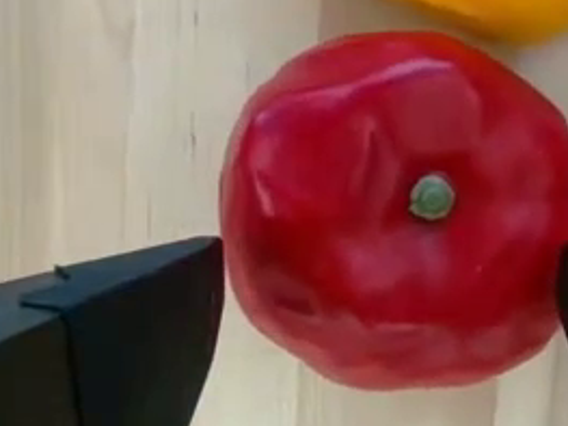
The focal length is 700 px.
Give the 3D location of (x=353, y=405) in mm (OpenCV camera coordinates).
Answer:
(17, 46, 172)

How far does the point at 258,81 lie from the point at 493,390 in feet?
0.303

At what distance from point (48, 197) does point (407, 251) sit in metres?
0.116

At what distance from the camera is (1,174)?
0.190 m

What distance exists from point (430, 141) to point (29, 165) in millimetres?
123

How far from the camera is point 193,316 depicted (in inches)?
3.88

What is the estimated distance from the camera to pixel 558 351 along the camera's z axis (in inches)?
6.29

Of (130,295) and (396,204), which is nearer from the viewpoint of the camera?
(130,295)

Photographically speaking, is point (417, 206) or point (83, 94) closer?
point (417, 206)

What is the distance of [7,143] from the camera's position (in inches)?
7.45

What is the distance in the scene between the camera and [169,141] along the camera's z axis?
17.8 cm

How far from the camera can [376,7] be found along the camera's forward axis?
0.534ft

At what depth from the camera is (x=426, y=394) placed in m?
0.169

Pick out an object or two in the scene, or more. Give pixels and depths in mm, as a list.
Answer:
- red apple [396,213]: 104 mm

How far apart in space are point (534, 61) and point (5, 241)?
5.60 inches

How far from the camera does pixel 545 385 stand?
0.161 meters

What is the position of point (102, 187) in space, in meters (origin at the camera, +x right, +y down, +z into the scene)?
(-0.046, -0.007, 0.184)

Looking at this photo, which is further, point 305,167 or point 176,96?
point 176,96
